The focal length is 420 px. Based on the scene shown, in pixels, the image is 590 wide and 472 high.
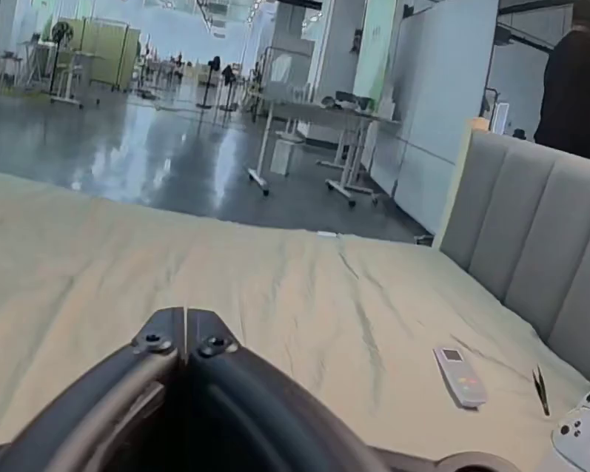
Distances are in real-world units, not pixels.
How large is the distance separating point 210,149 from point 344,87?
2.486m

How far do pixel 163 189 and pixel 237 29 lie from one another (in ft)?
16.173

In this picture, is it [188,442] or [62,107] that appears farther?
[62,107]

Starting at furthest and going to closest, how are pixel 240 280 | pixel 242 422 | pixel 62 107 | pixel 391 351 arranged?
pixel 62 107 → pixel 240 280 → pixel 391 351 → pixel 242 422

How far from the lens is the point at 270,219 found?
2.721m

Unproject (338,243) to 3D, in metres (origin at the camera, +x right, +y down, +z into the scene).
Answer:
(0.112, 0.020, 1.092)

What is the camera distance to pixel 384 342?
2.259 feet

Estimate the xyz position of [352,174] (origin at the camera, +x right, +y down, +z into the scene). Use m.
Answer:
(0.528, -0.546, 3.840)

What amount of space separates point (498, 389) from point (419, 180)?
2.828 m

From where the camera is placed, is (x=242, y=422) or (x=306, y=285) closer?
(x=242, y=422)

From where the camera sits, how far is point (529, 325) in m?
0.809

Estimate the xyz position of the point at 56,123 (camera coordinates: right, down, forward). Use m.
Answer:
(-2.457, -1.109, 3.746)

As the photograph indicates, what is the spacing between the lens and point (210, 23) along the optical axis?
641.3cm

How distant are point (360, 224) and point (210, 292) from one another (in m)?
2.405

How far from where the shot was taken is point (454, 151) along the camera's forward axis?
279.8 cm

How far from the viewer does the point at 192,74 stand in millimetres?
6472

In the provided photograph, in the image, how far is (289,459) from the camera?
67mm

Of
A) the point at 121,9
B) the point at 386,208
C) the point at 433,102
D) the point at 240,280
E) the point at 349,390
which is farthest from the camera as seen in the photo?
the point at 121,9

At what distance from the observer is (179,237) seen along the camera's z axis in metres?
0.871

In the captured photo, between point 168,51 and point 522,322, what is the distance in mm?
7036

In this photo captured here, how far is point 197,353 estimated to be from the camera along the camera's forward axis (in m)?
0.091

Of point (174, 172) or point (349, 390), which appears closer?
point (349, 390)
